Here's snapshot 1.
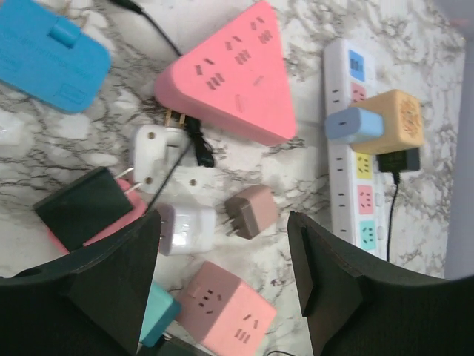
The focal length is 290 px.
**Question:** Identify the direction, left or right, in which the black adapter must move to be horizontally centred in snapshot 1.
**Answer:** right

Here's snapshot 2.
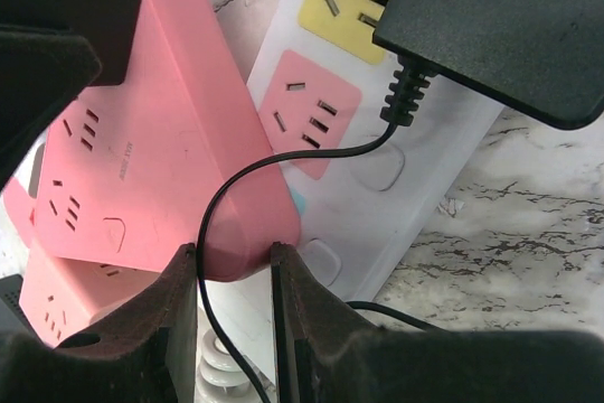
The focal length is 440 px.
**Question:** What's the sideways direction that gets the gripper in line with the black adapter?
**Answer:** right

